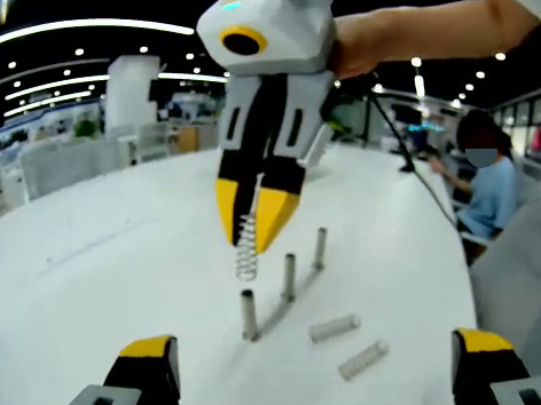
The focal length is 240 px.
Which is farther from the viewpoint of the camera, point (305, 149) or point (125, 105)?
point (125, 105)

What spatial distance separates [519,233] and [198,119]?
6.133 m

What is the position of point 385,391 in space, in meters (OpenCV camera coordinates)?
(0.089, 0.157, 0.139)

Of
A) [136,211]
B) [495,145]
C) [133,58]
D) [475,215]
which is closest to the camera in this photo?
[136,211]

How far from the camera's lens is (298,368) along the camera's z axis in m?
0.172

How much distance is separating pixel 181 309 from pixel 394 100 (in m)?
5.853

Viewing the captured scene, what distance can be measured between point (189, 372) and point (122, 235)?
1.029 feet

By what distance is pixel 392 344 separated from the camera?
7.34 inches

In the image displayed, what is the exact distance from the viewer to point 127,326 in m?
0.204

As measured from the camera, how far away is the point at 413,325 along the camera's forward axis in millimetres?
206

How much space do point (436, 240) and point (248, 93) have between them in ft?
1.417

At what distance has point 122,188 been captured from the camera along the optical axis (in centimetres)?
65.8

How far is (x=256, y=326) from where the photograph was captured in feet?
0.654

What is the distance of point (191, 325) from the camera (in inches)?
8.58

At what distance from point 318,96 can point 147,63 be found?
19.649ft

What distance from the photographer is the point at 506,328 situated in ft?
0.497

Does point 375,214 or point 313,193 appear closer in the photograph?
point 375,214

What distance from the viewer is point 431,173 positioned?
1.081 meters

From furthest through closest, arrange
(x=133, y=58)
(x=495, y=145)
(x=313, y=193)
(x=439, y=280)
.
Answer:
(x=133, y=58) → (x=495, y=145) → (x=313, y=193) → (x=439, y=280)

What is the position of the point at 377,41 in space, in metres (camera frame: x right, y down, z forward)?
(0.081, -0.138, 0.156)

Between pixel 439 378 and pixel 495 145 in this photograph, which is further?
pixel 495 145

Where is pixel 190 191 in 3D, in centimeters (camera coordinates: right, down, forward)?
(-21.2, -3.1, 62.2)

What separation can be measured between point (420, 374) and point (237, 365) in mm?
167
